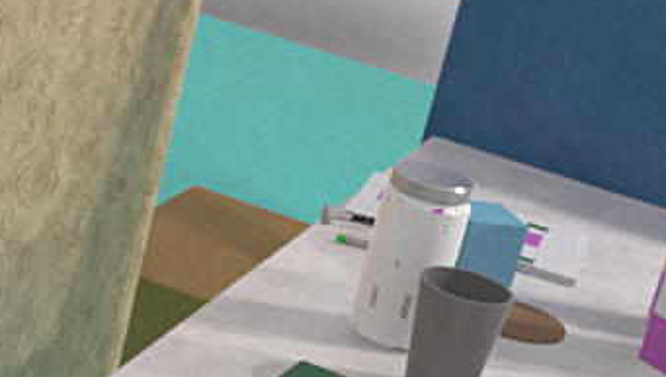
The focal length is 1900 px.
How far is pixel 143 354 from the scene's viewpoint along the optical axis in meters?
1.375

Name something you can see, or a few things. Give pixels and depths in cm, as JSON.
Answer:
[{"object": "jar", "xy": [407, 249], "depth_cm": 147.4}]

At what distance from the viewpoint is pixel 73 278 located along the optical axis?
6.943ft

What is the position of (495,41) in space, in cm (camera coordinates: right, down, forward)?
(17.7, -16.0, 212.3)

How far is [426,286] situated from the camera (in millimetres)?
1392

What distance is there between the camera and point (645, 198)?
2.111 metres

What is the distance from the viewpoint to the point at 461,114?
7.060 ft

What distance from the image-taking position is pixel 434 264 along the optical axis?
1.480 metres

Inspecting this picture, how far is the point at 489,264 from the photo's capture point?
5.604ft

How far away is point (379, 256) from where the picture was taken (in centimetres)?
148.7

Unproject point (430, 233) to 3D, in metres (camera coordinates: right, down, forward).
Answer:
(0.075, 0.035, 1.469)
